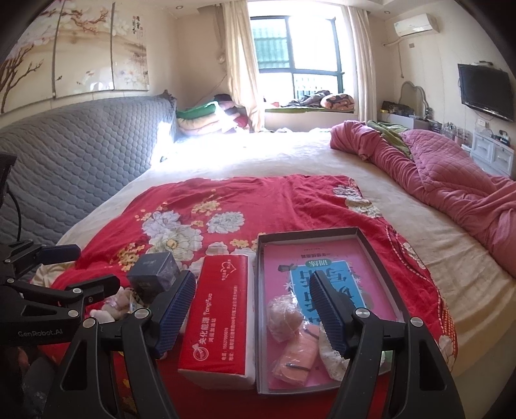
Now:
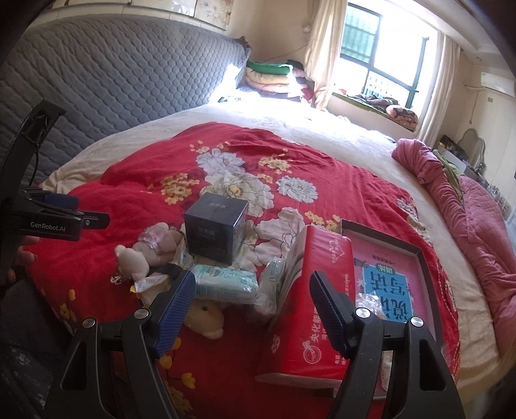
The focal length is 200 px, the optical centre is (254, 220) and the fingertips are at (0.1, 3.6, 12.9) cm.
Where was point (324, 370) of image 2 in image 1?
[212, 365]
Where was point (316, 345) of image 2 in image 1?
[204, 346]
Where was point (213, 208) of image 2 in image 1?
[145, 265]
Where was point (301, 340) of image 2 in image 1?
[191, 343]
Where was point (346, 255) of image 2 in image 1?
[237, 270]
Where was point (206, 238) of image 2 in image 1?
[147, 289]
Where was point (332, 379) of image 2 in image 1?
[221, 372]
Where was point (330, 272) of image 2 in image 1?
[220, 288]
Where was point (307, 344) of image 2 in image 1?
[196, 346]
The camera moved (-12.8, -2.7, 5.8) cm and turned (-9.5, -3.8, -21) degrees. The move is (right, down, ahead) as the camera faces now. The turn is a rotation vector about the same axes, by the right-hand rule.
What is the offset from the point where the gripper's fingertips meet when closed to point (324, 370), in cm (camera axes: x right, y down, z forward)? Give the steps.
In image 1: (212, 365)
Lens distortion: too large to triangulate
Depth by eye: about 11.8 cm
Right of the camera: about 5.6 cm
Down from the camera: about 11.9 cm
Offset = (right, down, depth) - fingertips = (5.6, 11.9, 11.8) - (0.1, 3.6, 12.9) = (5.5, 8.3, -1.1) cm
Would closing now pinch that exact spot? no
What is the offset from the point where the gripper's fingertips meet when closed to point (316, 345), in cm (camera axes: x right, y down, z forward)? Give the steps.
In image 1: (204, 346)
Lens distortion: too large to triangulate
Depth by eye: about 13.4 cm
Right of the camera: about 5.1 cm
Down from the camera: about 10.2 cm
Offset = (right, down, depth) - fingertips = (5.1, 10.2, 13.4) - (0.1, 3.6, 12.9) = (5.0, 6.6, 0.5) cm
Would closing now pinch that exact spot? no
